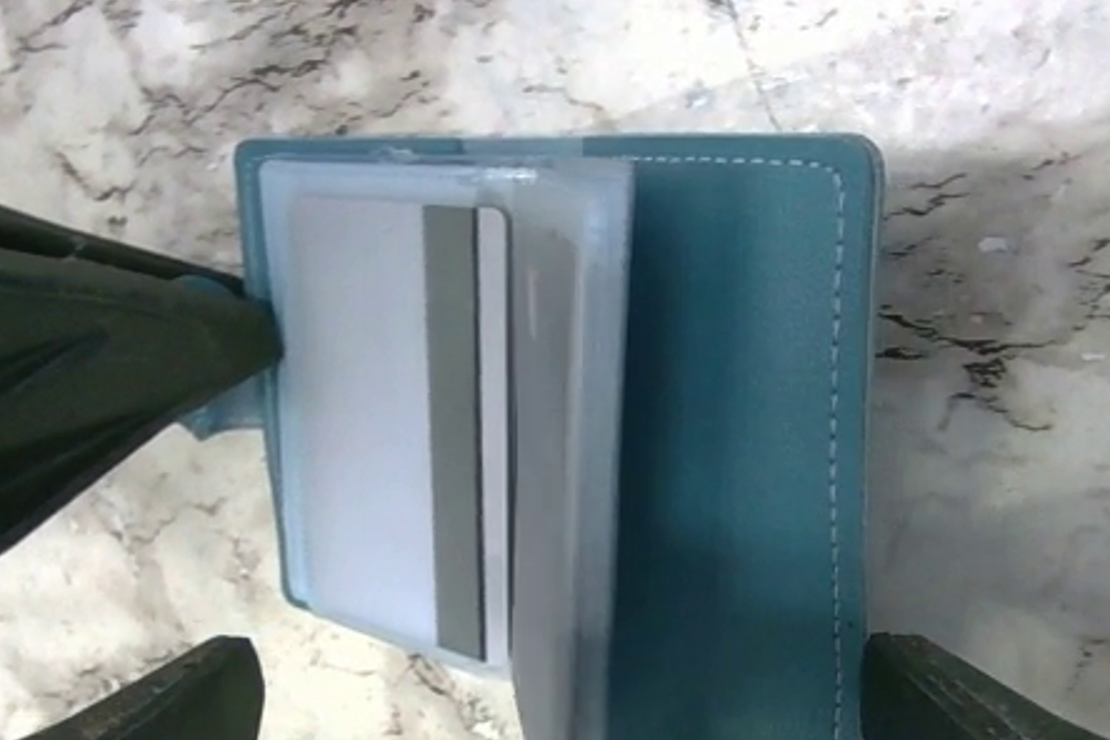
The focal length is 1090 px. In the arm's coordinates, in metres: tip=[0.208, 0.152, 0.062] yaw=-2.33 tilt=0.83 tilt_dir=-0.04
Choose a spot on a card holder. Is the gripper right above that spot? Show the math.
Card holder: at (731, 596)
Going straight down, the gripper lands at: (561, 655)
Offset right in the picture ≈ 0.016 m
Offset up in the picture ≈ 0.005 m
Picture right, in the arm's axes = (cos(yaw), sin(yaw)) = (cos(-2.33), sin(-2.33)) = (-0.688, -0.725)
Picture up, in the arm's axes = (-sin(yaw), cos(yaw)) = (0.725, -0.688)
Move = offset right · picture right + offset up · picture up = 0.016 · (-0.688, -0.725) + 0.005 · (0.725, -0.688) = (-0.007, -0.015) m
New position = tip + move = (0.208, 0.152) + (-0.007, -0.015) = (0.201, 0.137) m
Length of the move = √((-0.007)² + (-0.015)²) = 0.017 m
Lined up (within 0.02 m)? 0.017 < 0.02, so yes
